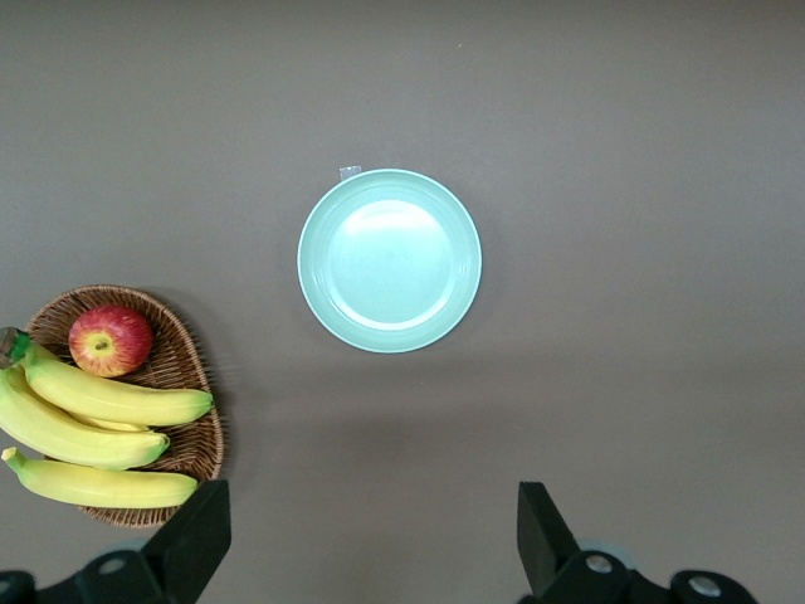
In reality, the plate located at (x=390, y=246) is 0.198 m wide.
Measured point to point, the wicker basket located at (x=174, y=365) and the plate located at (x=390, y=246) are 0.281 m apart.
